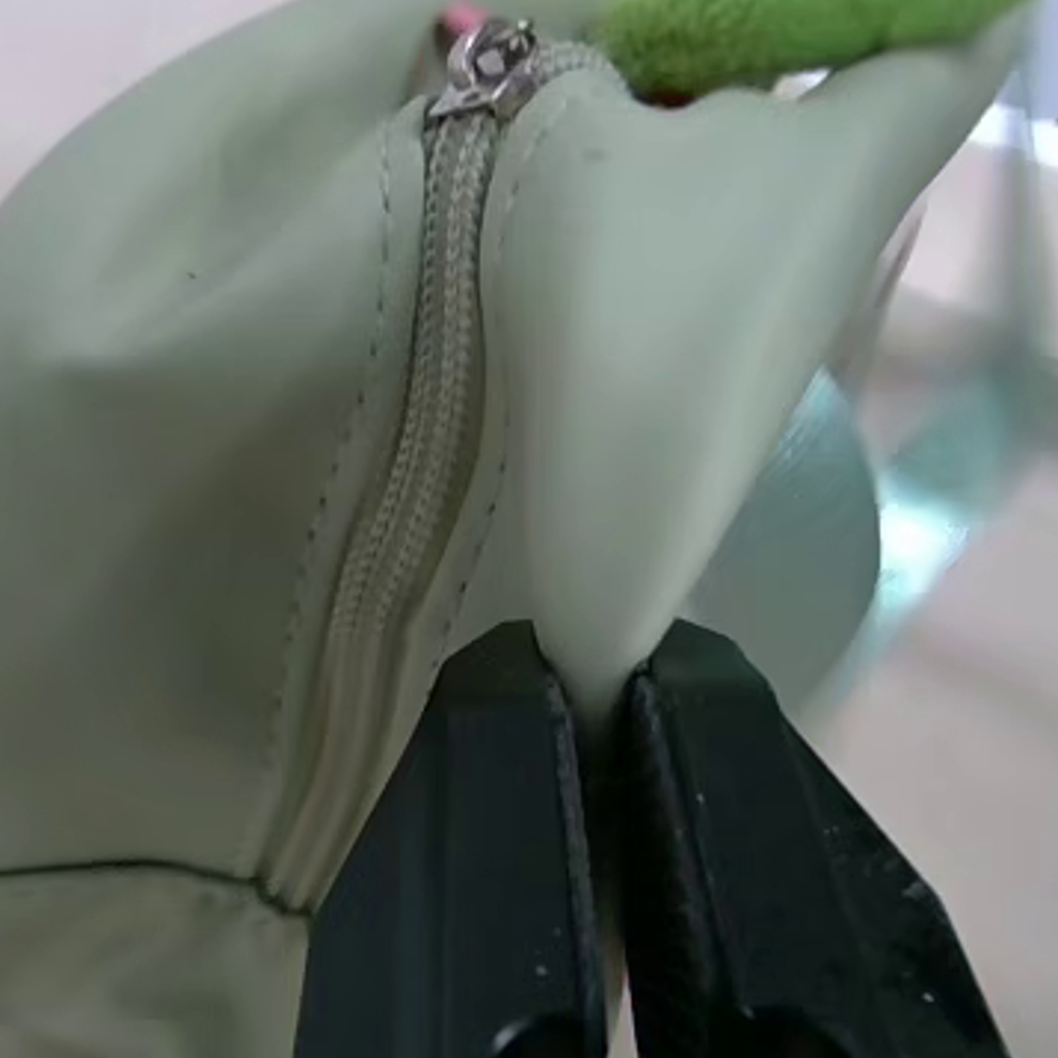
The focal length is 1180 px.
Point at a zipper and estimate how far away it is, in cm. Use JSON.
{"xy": [502, 66], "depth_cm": 10.7}
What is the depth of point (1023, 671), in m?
0.315
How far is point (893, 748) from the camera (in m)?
0.282
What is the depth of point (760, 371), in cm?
9.2
